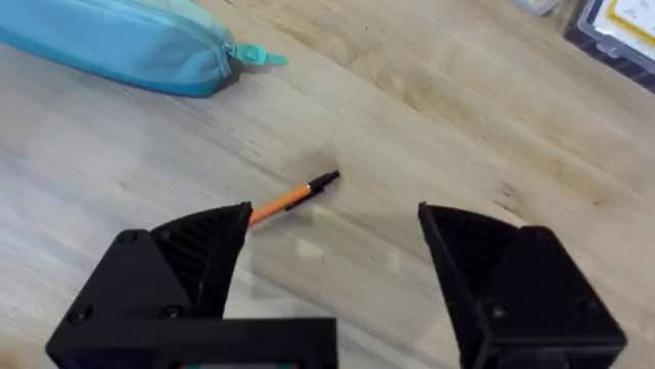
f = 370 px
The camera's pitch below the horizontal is 83 degrees.
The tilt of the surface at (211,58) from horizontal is 65 degrees.
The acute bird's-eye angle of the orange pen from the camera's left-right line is 28 degrees.
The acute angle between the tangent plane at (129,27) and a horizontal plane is 61 degrees.
